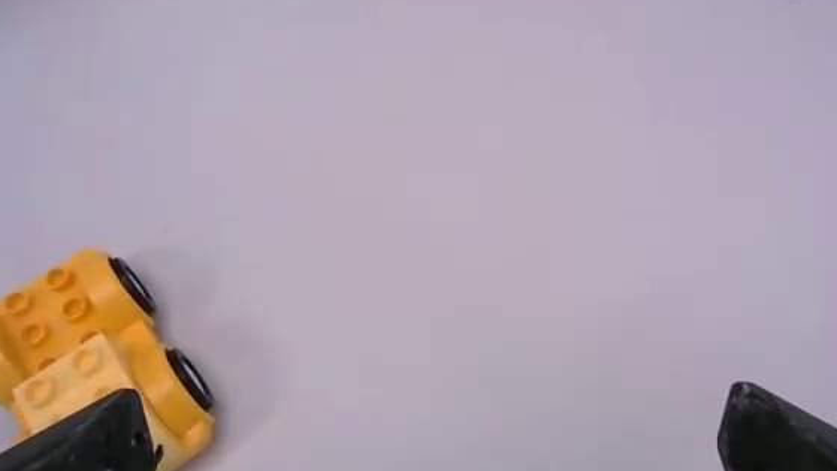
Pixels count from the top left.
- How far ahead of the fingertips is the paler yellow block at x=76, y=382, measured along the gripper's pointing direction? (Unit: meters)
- 0.077 m in the pointing direction.
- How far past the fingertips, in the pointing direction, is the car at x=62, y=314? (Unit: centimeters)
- About 10.8 cm.
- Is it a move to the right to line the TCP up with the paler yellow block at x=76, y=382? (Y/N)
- N
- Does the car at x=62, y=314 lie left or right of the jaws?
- Hmm, left.
